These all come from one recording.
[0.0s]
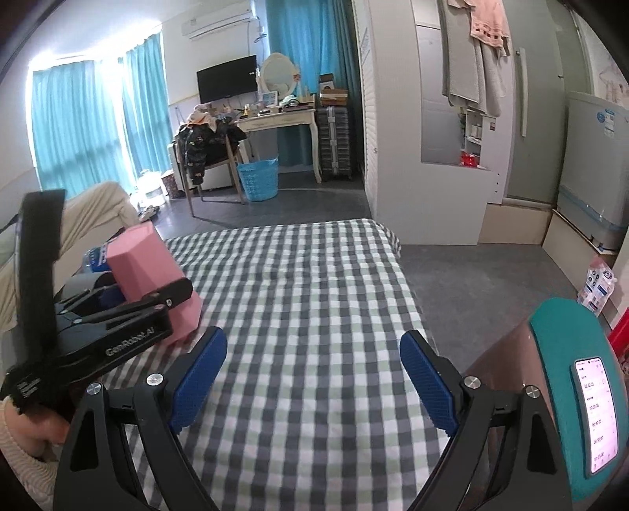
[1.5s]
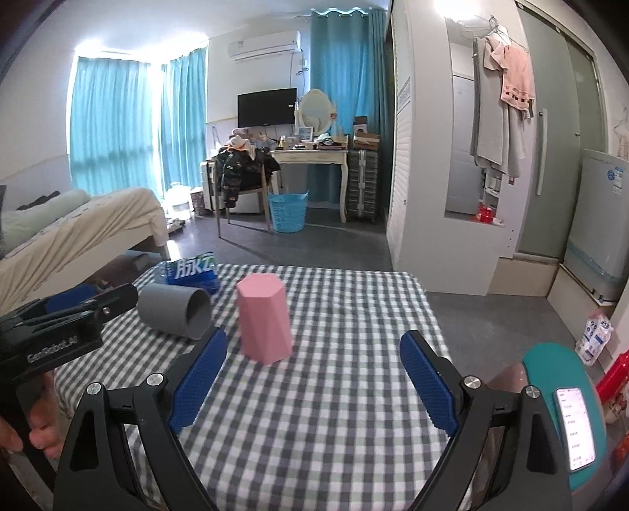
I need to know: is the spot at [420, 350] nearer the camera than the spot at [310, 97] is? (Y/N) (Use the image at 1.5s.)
Y
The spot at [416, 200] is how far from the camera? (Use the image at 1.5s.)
107.7 centimetres
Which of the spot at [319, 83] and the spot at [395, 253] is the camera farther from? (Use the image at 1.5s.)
the spot at [319, 83]
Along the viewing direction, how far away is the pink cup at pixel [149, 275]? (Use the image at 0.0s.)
15.7 centimetres
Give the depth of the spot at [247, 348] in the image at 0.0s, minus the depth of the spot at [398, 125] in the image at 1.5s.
-133.3 centimetres
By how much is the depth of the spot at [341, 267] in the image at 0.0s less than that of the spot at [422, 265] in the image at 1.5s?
93.6 centimetres
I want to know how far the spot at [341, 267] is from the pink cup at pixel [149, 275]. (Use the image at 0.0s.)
20.7 centimetres
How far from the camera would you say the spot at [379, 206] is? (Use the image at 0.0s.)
112.0 centimetres
